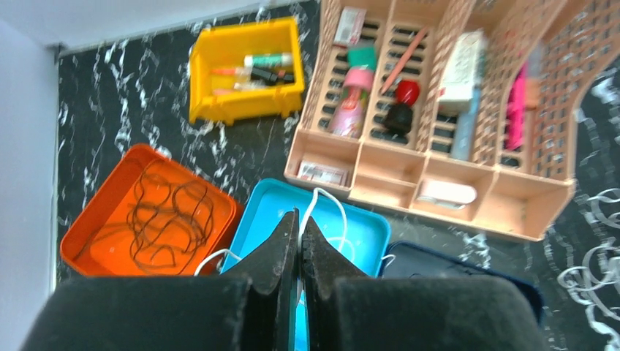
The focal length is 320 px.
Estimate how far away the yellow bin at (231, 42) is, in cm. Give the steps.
Physical span: about 13.3 cm
Edge pixels: (236, 25), (249, 117)
Apparent span = sqrt((249 - 236)^2 + (117 - 25)^2) = 93 px
Distance from the camera = focal length * physical span / apparent span = 320 * 13.3 / 93 = 45.8 cm
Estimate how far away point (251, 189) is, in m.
0.475
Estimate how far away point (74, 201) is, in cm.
49.4
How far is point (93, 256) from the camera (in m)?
0.465
